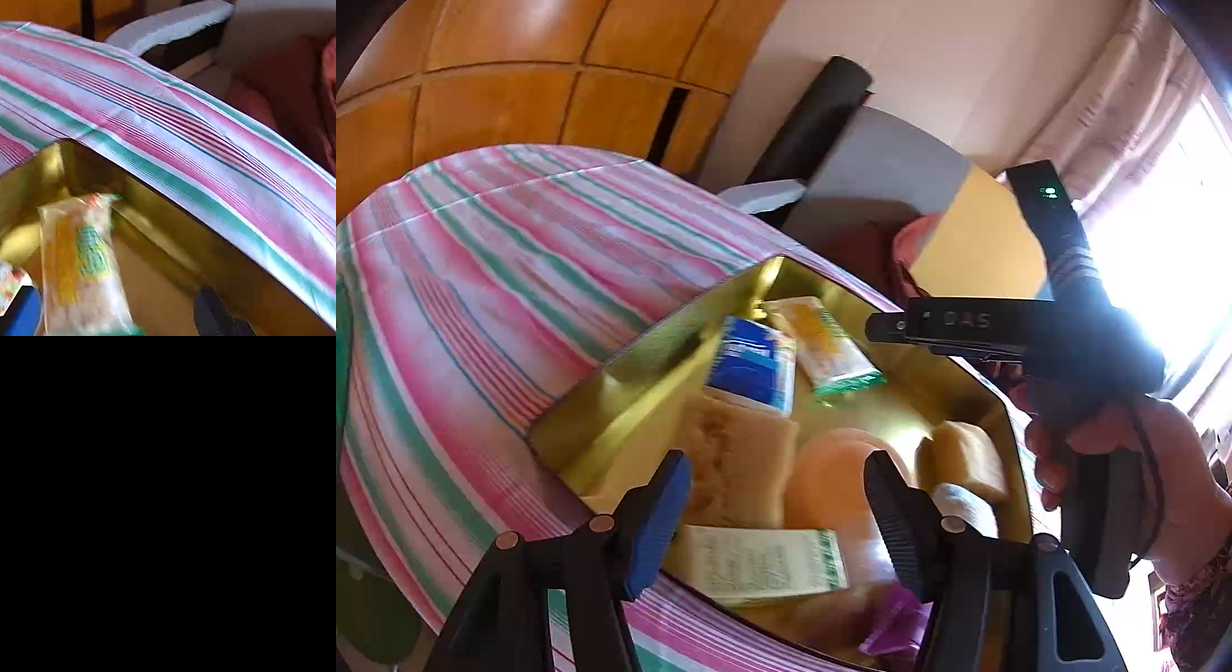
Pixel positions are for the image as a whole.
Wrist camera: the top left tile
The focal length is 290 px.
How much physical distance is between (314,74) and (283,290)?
488 mm

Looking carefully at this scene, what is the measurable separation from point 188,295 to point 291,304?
7.2 cm

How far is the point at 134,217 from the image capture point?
0.675 feet

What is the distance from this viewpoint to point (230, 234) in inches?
8.60

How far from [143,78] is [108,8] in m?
0.817

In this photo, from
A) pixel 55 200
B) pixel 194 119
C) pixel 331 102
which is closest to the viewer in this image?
pixel 55 200

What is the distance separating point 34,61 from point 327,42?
0.548 m

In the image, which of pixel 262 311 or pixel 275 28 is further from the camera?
pixel 275 28

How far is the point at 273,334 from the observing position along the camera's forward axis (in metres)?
0.162

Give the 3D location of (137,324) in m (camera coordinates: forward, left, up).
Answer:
(0.165, 0.017, -0.099)

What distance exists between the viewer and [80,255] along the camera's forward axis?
0.511 feet

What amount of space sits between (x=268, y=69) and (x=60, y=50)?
1.391 feet

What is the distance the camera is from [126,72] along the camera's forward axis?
0.356m

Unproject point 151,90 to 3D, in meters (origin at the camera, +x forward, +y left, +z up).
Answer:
(0.333, 0.016, 0.090)

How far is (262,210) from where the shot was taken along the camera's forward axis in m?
0.236

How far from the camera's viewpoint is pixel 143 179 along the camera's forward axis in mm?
246

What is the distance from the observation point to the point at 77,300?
14.0cm

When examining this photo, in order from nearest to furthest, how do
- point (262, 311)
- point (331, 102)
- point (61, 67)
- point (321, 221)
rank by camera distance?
point (262, 311) → point (321, 221) → point (61, 67) → point (331, 102)

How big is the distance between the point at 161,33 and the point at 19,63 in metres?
0.280

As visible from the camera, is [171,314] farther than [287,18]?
No

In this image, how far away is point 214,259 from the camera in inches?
6.70

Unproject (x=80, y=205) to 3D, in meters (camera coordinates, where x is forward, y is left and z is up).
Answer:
(0.180, 0.056, -0.024)

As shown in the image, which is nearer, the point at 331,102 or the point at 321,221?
the point at 321,221
